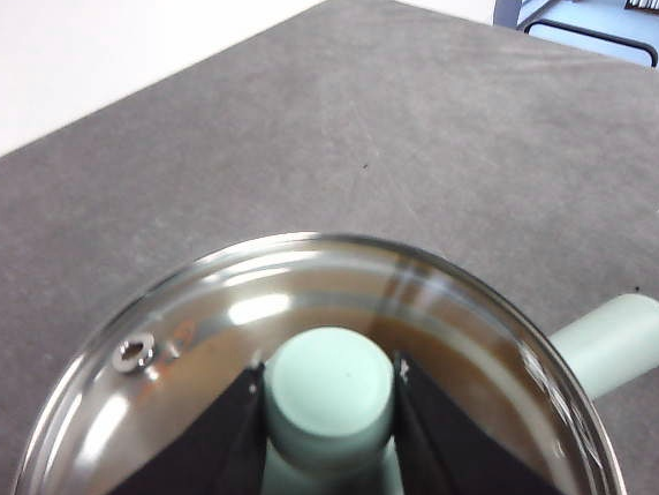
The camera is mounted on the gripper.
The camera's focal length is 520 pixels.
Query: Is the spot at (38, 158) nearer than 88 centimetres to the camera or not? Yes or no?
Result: yes
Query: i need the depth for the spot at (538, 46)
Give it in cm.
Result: Maybe 67.9 centimetres.
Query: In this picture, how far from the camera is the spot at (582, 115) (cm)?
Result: Roughly 55.7 centimetres from the viewpoint.
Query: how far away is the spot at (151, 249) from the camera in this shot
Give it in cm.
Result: Its depth is about 41.5 centimetres.
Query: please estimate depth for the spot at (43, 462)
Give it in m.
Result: Its depth is about 0.144 metres.
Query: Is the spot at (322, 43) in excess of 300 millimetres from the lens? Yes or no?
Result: yes
